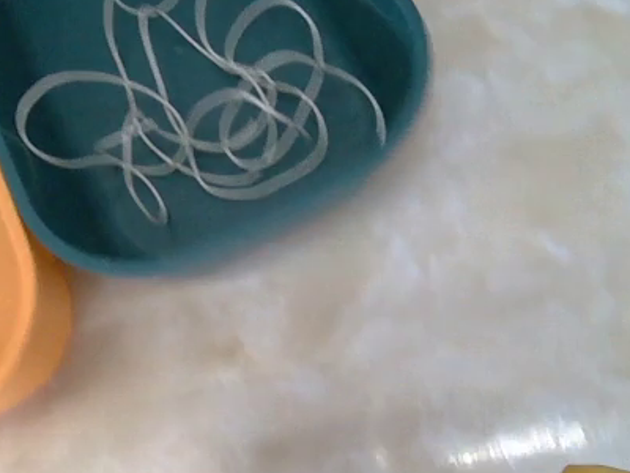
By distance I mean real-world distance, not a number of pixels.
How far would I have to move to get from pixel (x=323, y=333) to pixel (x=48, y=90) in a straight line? 180mm
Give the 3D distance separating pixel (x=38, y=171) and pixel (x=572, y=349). 231mm
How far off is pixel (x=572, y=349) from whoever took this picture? 265mm
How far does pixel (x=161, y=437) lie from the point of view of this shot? 259mm
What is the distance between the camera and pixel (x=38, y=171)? 243mm
